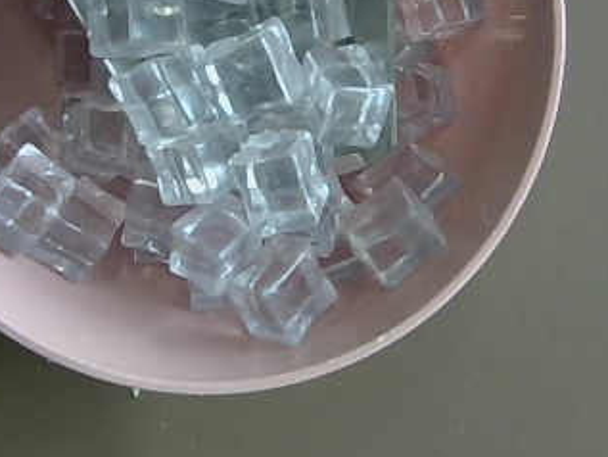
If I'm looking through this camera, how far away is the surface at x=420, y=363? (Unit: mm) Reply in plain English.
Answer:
It's roughly 357 mm from the lens.
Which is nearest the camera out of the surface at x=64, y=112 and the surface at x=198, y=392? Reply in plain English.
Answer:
That would be the surface at x=198, y=392.
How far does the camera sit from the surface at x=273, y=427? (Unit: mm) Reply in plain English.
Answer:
That's 357 mm.
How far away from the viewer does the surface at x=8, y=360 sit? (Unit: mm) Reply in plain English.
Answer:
Estimated at 347 mm.
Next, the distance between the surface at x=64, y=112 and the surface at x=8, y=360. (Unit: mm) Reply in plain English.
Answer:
Best guess: 106 mm.
